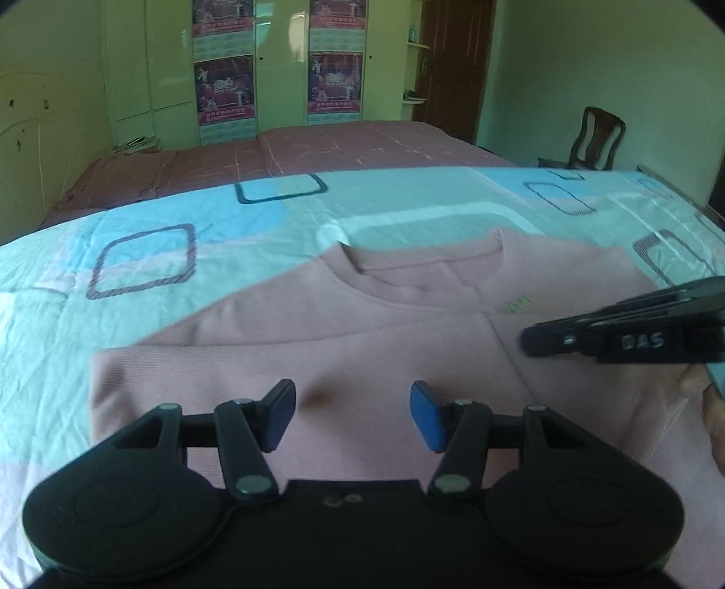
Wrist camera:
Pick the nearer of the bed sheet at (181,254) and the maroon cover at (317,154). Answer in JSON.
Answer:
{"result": "bed sheet"}
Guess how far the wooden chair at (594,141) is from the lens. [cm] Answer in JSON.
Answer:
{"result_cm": 184.6}
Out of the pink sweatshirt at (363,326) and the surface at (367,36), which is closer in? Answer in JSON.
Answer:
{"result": "pink sweatshirt at (363,326)"}
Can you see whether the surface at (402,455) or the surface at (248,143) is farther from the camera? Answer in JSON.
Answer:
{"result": "surface at (248,143)"}
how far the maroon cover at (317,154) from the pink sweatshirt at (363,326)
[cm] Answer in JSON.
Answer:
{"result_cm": 113.9}
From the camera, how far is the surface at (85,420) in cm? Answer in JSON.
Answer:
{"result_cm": 14.3}
